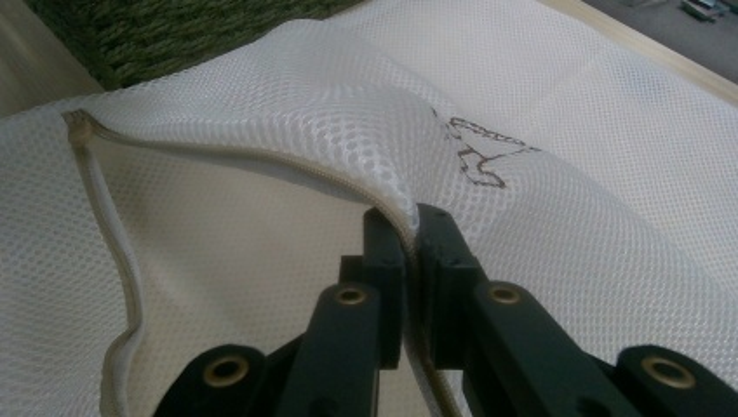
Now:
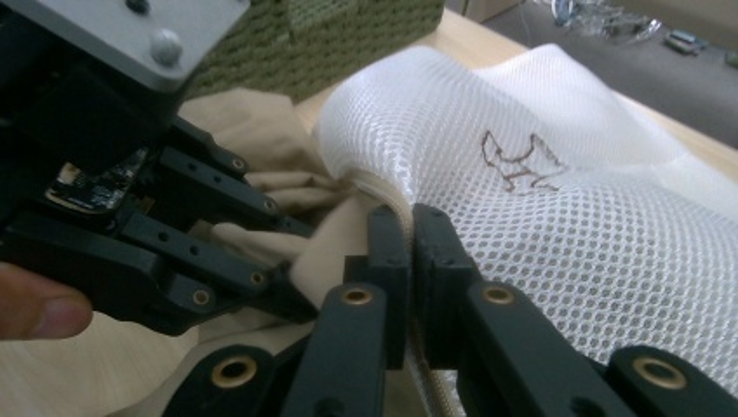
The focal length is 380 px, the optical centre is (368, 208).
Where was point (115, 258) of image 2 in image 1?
moved
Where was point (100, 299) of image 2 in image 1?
moved
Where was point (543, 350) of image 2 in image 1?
on the gripper
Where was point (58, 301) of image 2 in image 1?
out of view
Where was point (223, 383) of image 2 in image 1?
on the gripper
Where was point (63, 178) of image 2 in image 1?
out of view
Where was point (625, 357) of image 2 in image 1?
on the gripper
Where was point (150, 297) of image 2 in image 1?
moved
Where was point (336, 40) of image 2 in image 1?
out of view
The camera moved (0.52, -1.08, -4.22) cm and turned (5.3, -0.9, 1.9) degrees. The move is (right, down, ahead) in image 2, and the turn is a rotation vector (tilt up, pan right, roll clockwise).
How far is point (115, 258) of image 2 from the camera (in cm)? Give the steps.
Match in image 1: it moved, so can't triangulate
Depth ≈ 10.0 cm
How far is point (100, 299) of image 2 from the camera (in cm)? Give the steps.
Match in image 1: it moved, so can't triangulate
Depth ≈ 10.5 cm
